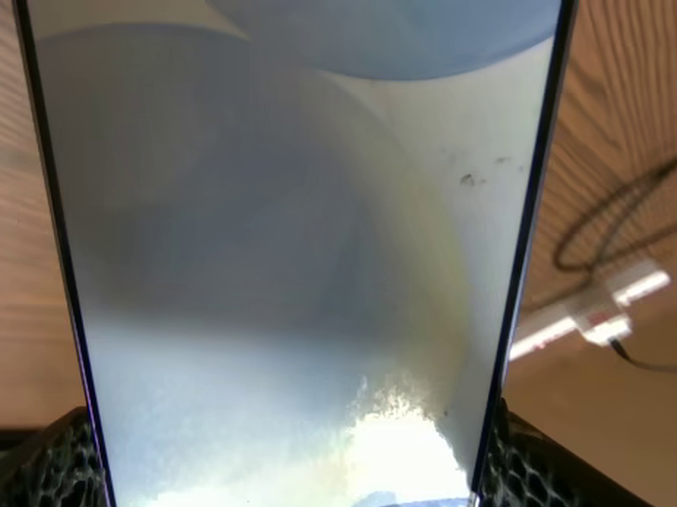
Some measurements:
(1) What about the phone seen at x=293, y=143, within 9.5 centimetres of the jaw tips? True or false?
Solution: true
